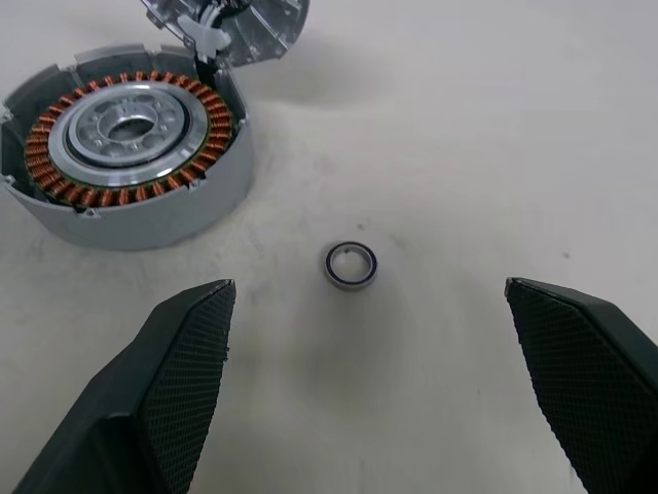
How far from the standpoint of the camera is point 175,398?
6.5 cm

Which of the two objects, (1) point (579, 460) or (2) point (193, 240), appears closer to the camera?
(1) point (579, 460)

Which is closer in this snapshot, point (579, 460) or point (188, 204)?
point (579, 460)

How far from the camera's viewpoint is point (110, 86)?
0.170 metres

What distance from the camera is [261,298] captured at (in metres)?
0.143

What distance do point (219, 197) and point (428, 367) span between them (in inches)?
3.78

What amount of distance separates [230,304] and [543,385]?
73mm

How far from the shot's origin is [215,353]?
8.6cm

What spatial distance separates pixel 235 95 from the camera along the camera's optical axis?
0.166m

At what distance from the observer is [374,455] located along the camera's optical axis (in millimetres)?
112

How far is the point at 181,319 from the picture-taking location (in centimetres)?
7.2

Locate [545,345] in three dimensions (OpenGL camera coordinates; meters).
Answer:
(0.046, -0.021, -0.085)

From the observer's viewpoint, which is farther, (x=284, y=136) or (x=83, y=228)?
(x=284, y=136)

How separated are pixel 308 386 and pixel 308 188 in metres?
0.083

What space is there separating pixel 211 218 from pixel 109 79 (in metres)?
0.080

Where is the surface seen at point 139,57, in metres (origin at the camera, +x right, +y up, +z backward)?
(-0.082, 0.083, -0.178)

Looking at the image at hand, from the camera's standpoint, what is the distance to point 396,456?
4.37 inches

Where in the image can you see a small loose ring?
[352, 265]
